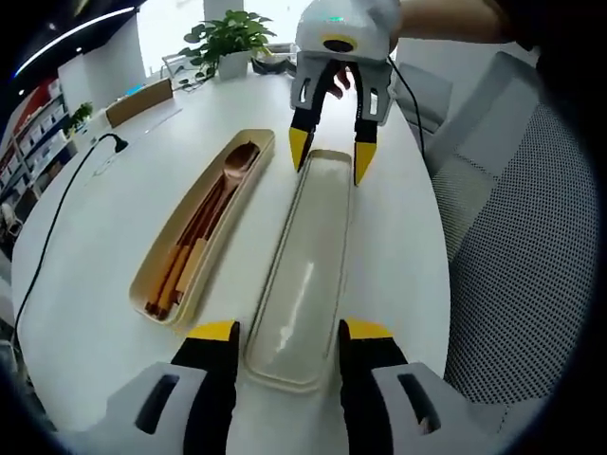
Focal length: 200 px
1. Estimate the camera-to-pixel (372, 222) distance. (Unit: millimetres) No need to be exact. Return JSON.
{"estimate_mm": 174}
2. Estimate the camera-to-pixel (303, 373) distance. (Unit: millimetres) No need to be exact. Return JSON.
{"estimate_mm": 102}
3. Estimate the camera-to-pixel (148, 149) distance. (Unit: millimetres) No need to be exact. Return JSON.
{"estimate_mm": 280}
